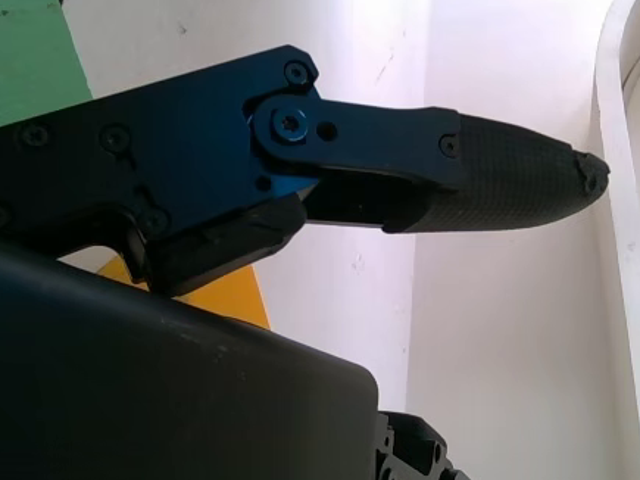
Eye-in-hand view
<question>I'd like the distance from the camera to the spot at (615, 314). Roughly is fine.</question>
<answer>I'd estimate 29 in.</answer>
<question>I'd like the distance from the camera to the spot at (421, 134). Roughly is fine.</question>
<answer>I'd estimate 4 in.</answer>
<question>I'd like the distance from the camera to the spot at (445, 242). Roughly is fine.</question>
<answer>I'd estimate 35 in.</answer>
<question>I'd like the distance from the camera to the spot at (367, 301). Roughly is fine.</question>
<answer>I'd estimate 21 in.</answer>
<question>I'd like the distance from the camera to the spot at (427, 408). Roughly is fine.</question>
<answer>I'd estimate 31 in.</answer>
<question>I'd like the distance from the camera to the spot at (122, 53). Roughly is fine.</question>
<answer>I'd estimate 9 in.</answer>
